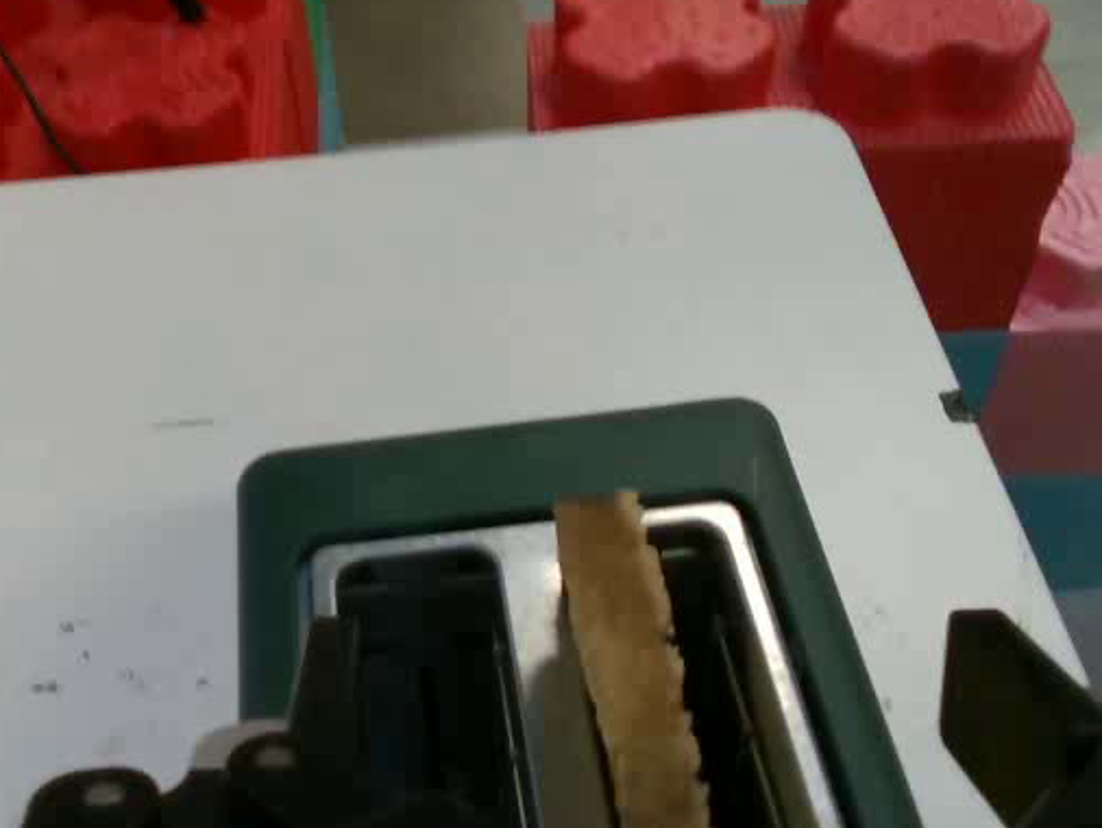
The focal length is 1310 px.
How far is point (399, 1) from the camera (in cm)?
196.7
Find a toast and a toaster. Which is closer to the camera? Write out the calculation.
Toast: pixel (641, 687), depth ≈ 20.4 cm
Toaster: pixel (362, 493), depth ≈ 30.2 cm
Compare the depths: 20.4 < 30.2
Answer: toast
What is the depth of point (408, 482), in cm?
30.2
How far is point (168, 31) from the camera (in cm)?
84.4
